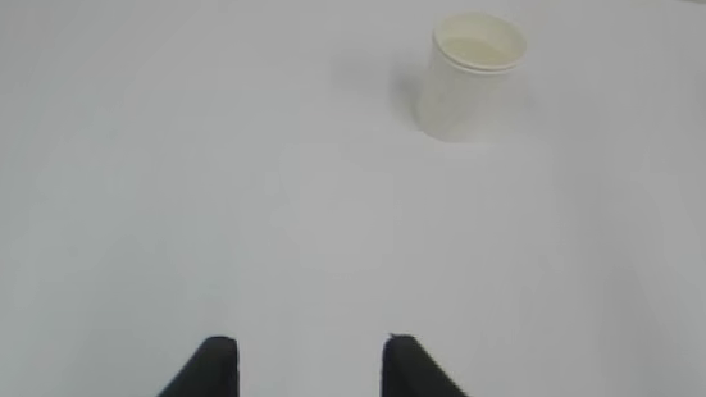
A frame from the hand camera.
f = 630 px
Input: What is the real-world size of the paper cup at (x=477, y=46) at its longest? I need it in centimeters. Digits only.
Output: 10.3
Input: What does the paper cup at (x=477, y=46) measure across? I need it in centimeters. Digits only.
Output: 5.4
